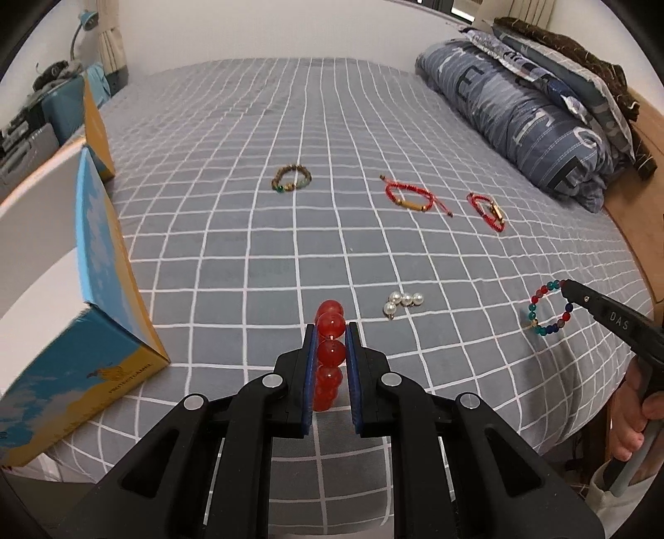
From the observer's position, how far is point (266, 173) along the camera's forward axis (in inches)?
13.52

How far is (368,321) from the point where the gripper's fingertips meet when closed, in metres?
0.10

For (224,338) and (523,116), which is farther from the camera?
(523,116)

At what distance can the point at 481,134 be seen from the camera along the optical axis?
661 millimetres

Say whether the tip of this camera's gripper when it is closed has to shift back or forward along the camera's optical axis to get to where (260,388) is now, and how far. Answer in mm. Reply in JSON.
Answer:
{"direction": "back", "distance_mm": 62}

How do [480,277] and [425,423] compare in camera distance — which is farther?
[480,277]

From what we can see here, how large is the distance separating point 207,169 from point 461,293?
1.284 feet

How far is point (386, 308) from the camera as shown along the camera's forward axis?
22.6cm

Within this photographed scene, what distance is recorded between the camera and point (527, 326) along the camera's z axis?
0.24 m

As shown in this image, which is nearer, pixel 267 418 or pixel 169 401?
pixel 267 418

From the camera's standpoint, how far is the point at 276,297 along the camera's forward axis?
226mm

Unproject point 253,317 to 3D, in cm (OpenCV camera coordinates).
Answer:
(-6.6, 3.9, 21.2)

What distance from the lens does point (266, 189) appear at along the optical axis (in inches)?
12.49

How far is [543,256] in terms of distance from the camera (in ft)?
1.03

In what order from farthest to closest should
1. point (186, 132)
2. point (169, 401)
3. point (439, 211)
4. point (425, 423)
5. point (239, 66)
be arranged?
1. point (239, 66)
2. point (186, 132)
3. point (439, 211)
4. point (169, 401)
5. point (425, 423)

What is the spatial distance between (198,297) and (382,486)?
0.23 m

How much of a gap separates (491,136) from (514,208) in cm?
41.1

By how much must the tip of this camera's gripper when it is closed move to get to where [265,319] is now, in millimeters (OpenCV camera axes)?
(-55, 6, 82)

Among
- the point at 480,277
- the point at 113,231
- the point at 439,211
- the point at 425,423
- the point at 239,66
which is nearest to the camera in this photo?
the point at 425,423

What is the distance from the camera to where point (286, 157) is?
1.251 feet

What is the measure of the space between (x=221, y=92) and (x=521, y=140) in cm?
91.0

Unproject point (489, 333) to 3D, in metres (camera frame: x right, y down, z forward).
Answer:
(0.170, 0.065, 0.229)

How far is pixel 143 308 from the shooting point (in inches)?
7.73

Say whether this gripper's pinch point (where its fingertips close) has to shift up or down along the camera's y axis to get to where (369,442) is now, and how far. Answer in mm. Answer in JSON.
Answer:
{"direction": "down", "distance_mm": 91}

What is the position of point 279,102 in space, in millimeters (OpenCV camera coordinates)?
(-138, -464, 575)

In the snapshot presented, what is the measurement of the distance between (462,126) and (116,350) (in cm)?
98.4

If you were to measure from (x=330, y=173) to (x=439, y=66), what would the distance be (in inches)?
34.35
